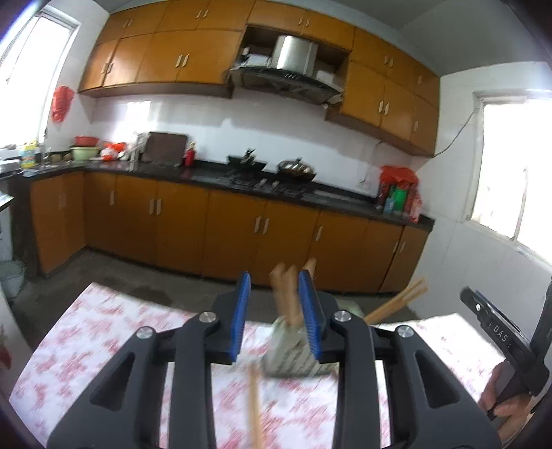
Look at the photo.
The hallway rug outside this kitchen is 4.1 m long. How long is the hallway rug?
4.1 m long
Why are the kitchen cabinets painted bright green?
The cabinets are actually brown, not green.
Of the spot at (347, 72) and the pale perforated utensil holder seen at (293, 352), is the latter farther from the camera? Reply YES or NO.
NO
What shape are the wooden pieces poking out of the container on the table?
They are long, thin and straight.
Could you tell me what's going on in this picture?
Two dark blue gripper fingers reach over a table with a floral cloth and a pale holder of wooden sticks, in a kitchen with brown cabinets and a dark countertop.
